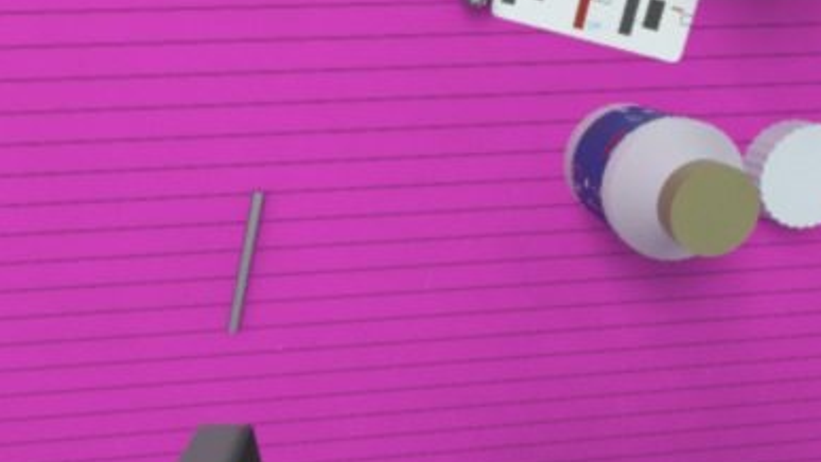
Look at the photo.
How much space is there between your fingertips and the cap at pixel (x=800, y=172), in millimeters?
274 millimeters
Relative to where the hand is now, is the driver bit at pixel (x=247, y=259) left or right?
left
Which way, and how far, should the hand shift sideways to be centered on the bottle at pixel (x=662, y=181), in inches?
1.8 inches right
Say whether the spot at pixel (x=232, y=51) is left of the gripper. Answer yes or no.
yes
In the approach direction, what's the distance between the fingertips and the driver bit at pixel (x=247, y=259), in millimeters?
208 millimeters
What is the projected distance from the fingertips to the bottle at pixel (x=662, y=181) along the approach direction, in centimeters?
15.7 centimeters
